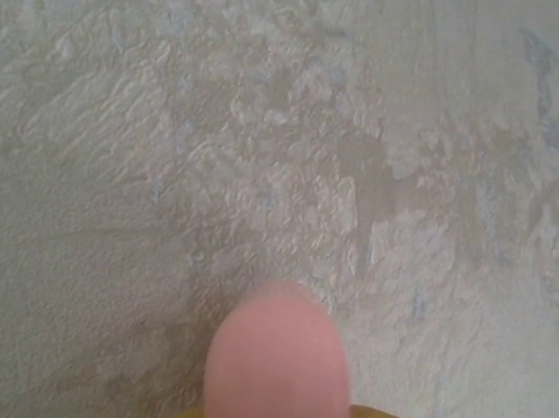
Depth reading at pixel (110,109)? A rough figure will do.

Approx. 12 cm.

Along the viewing direction, how far away is pixel (214,244)? A rough figure will do.

Approx. 12 cm.

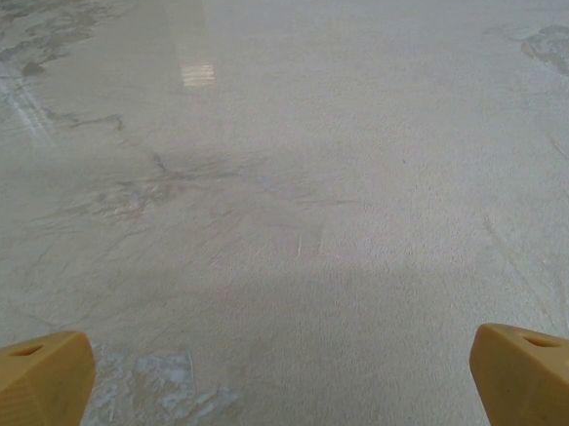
Depth reading at pixel (422,193)? A rough figure will do.

Approx. 20 cm.

Along the viewing direction, how far away is pixel (485,150)? A rough figure will do.

Approx. 22 cm.

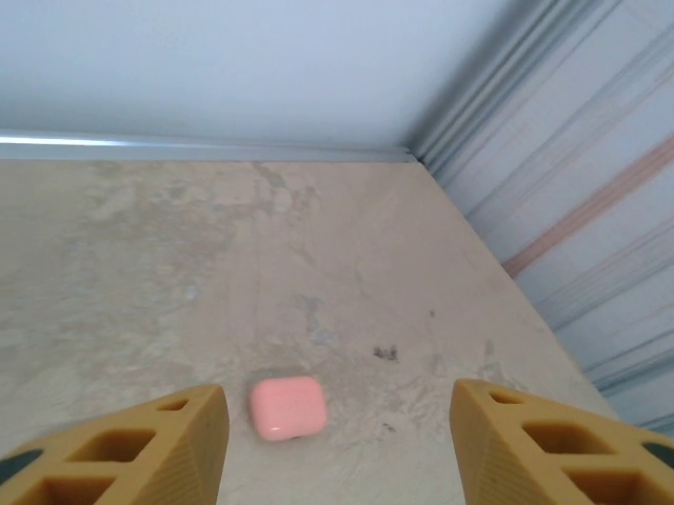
Depth reading at pixel (648,320)? A rough figure will do.

Approx. 58 cm.

Along the viewing direction, how far away is pixel (580,33)? A rough figure will do.

Approx. 59 cm.

